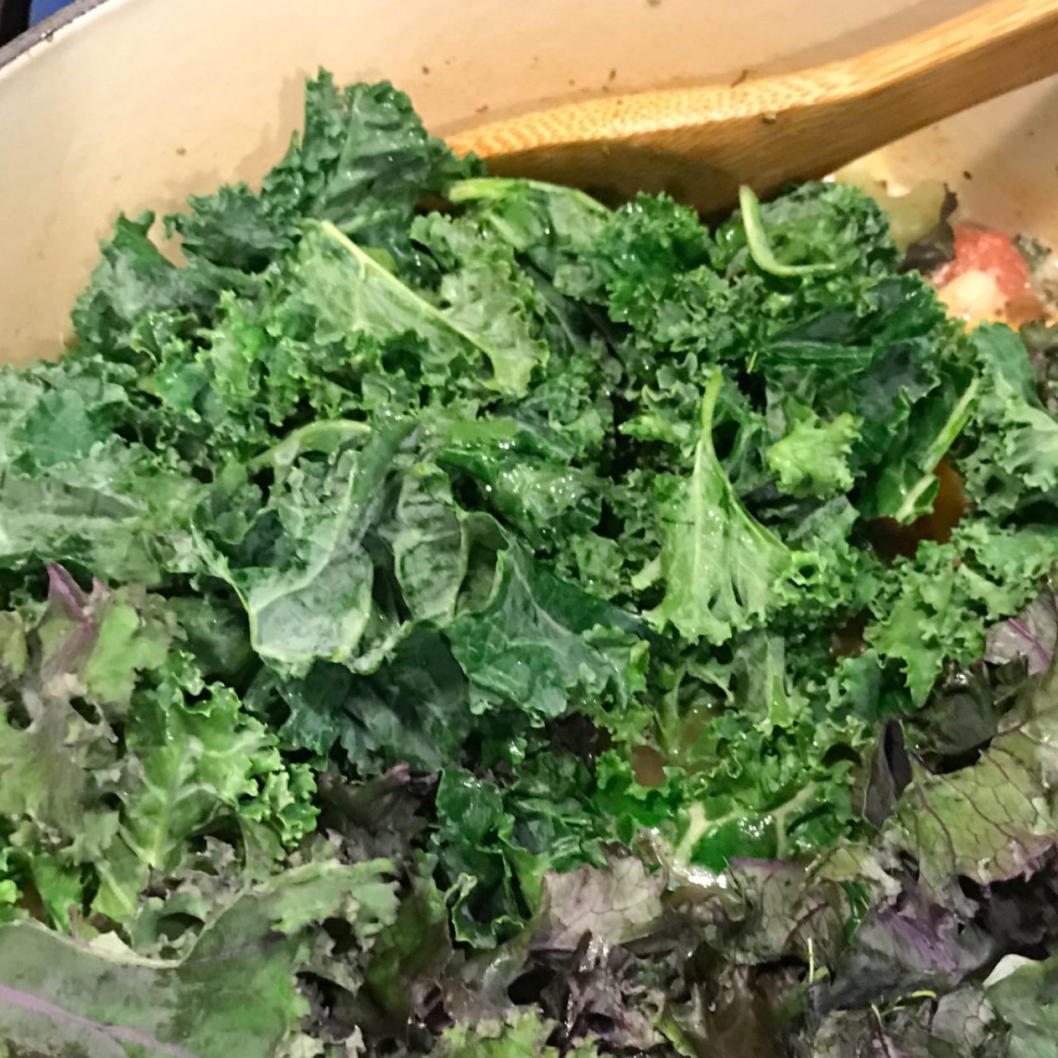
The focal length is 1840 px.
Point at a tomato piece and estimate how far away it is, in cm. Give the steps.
Position in the image: (994, 267)
Edge pixels: (952, 230), (1041, 312)
Apparent size = √((1041 − 952)² + (312 − 230)²) = 121 px
Physical size ≈ 2.3 cm
Depth = focal length × physical size / apparent size = 1840 × 2.3 / 121 = 35.0 cm
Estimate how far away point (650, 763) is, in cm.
31.4
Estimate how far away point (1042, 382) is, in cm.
32.5
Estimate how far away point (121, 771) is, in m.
0.28
